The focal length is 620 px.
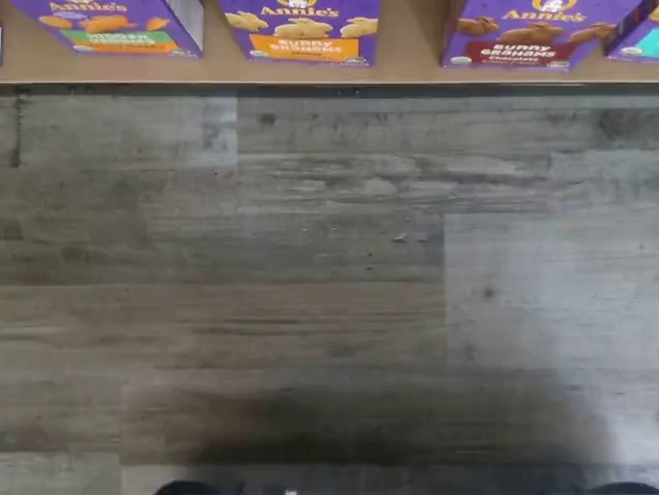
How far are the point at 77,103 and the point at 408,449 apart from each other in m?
0.570

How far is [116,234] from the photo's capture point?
29.43 inches

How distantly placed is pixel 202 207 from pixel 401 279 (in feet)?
0.832

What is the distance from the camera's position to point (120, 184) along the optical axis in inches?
29.48

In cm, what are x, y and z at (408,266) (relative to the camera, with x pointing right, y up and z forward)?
(8.3, -0.9, 73.9)

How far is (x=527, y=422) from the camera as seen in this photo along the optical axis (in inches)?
28.81

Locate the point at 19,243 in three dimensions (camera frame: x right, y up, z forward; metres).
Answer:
(-0.383, 0.018, 0.750)

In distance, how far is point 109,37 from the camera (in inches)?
24.39

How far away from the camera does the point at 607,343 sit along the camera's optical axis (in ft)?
2.403

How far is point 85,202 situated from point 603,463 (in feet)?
2.245

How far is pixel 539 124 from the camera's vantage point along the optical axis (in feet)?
2.432

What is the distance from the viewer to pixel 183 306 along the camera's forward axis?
74.3 cm

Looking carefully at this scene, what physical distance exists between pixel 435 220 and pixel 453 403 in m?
0.218

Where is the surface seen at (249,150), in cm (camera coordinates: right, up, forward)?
(-10.7, 13.1, 74.6)

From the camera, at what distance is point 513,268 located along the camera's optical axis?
0.737 meters

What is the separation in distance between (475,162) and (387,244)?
143 millimetres

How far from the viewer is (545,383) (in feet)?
2.403

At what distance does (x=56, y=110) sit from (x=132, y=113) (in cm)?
9.2
